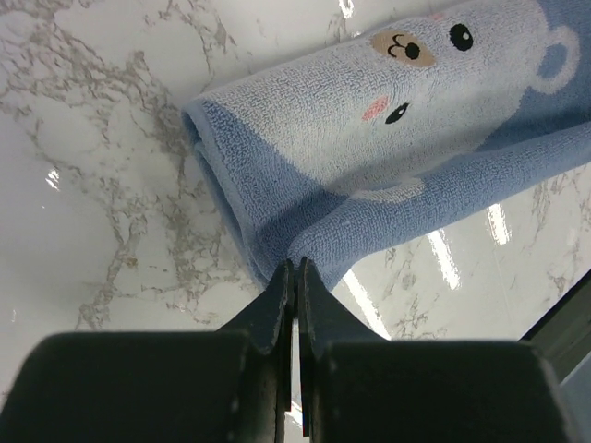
<question>How do the point at (132, 73) and the point at (187, 178) compare, which is closer to the camera?</question>
<answer>The point at (132, 73).</answer>
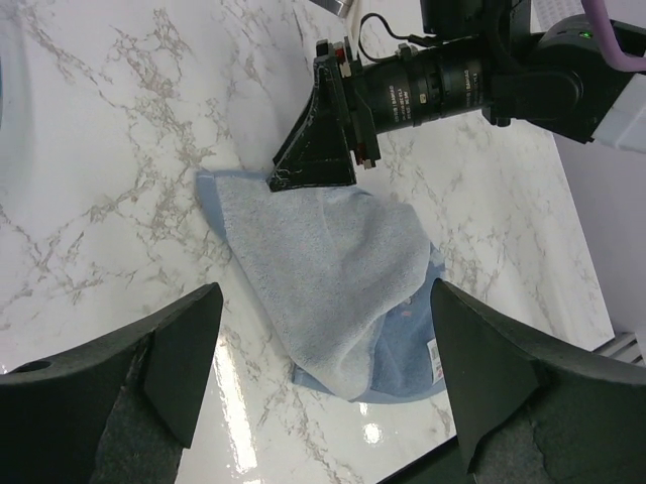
<question>How do the point at (445, 16) and the point at (84, 83) compare, which is closer to the camera?</question>
<answer>The point at (445, 16).</answer>
